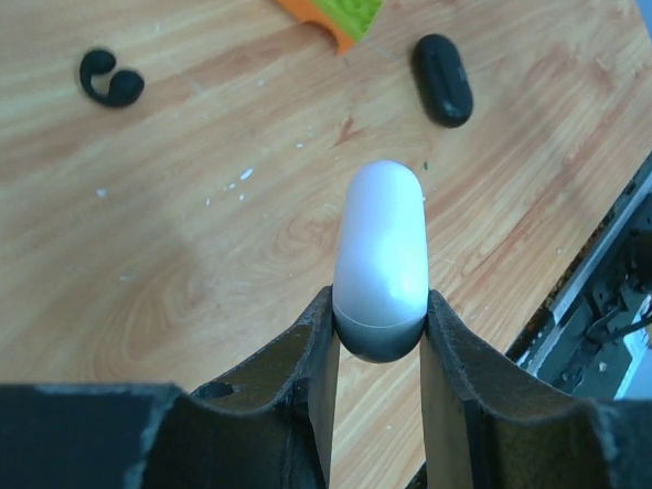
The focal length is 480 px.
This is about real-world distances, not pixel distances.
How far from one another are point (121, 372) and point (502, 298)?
0.264 meters

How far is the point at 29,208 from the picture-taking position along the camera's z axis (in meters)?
0.215

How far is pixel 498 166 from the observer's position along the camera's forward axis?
0.374 meters

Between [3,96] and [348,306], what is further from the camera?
[3,96]

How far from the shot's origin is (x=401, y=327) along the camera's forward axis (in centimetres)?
11.1

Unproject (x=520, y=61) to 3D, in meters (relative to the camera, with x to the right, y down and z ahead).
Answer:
(0.174, -0.164, 0.406)

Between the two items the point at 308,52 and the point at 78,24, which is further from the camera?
the point at 308,52

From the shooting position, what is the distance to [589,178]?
1.460 ft

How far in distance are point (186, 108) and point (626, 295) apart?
42.5 cm

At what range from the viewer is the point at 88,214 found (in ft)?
0.738

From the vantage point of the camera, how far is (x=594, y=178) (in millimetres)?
450

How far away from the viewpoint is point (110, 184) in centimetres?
23.1

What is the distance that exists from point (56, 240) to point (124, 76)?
78mm

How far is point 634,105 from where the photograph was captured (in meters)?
0.516

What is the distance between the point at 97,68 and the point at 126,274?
0.093 meters

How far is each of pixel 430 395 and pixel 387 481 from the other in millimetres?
209

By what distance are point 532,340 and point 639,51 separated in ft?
1.367

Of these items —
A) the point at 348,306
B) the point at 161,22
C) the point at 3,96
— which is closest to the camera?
the point at 348,306

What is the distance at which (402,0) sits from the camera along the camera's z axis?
13.34 inches

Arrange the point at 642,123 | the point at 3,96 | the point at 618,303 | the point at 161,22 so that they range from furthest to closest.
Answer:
the point at 642,123 → the point at 618,303 → the point at 161,22 → the point at 3,96

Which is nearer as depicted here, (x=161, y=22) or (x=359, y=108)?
(x=161, y=22)

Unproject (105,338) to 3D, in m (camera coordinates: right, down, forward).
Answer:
(-0.096, 0.041, 0.223)

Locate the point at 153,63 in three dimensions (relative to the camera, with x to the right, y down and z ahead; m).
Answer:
(-0.084, -0.090, 0.247)
